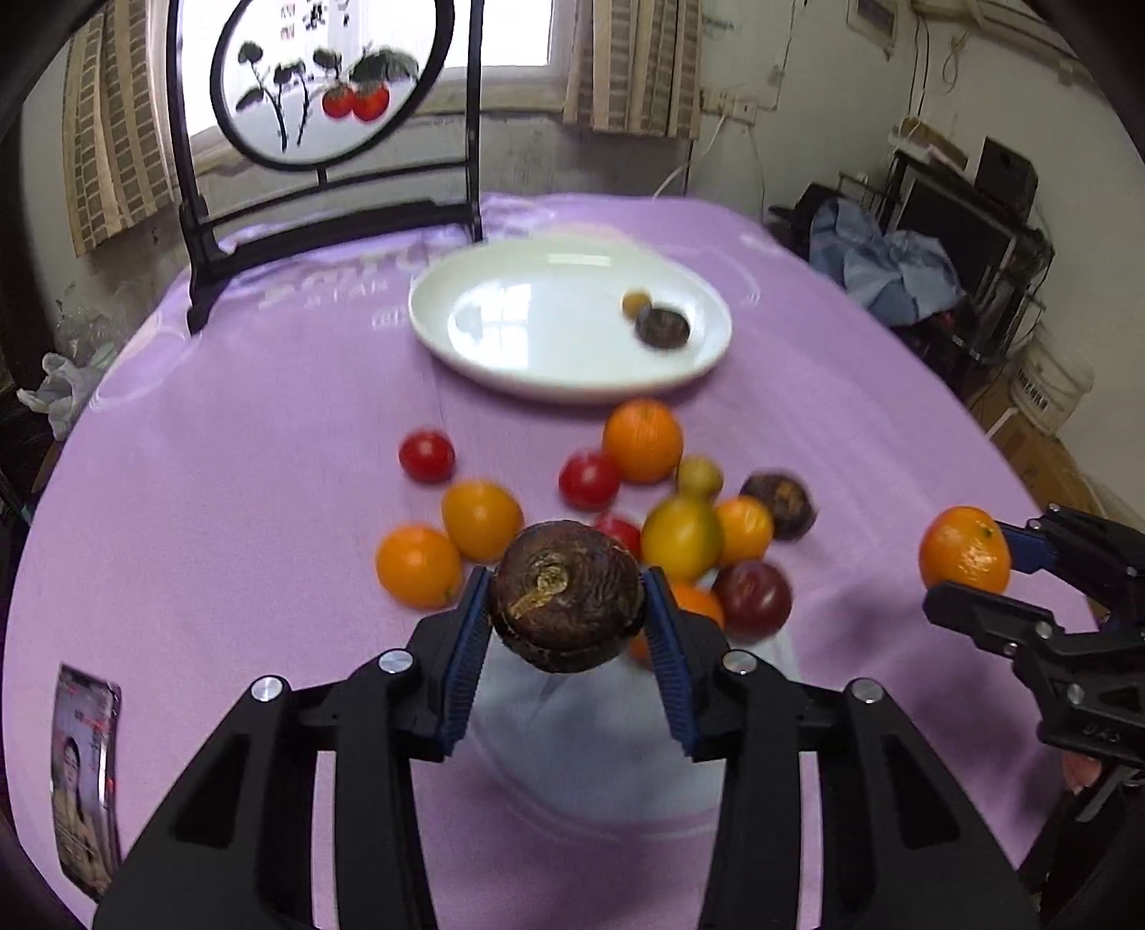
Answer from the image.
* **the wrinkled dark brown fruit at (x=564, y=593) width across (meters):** 0.04
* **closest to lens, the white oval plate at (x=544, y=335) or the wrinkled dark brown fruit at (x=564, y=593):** wrinkled dark brown fruit
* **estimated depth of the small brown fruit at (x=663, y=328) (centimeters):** 32
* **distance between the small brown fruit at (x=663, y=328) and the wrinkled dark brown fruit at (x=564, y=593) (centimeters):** 26
